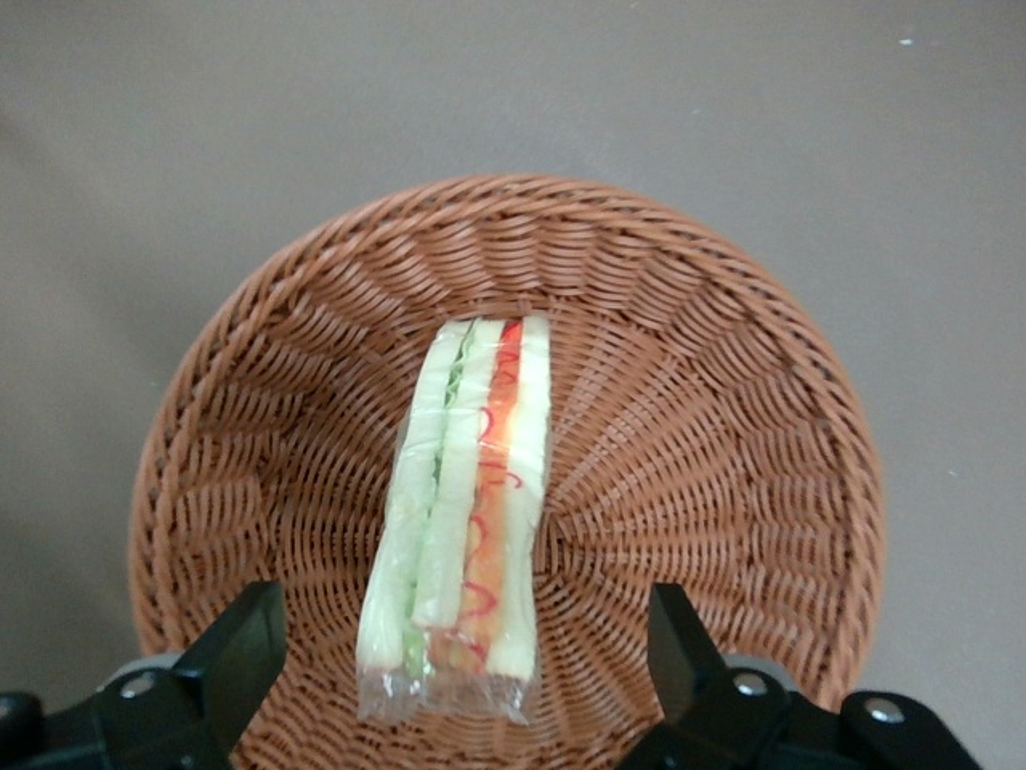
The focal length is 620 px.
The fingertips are 128 millimeters off the table.
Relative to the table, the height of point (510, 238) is 39 millimeters.
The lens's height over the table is 287 millimeters.
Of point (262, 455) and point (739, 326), point (739, 326) is higher.
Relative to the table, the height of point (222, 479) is 33 millimeters.
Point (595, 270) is 29 millimeters above the table.
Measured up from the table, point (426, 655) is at 128 millimeters.
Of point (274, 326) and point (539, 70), point (539, 70) is lower.
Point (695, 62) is 0 millimeters above the table.
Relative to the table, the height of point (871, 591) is 55 millimeters.
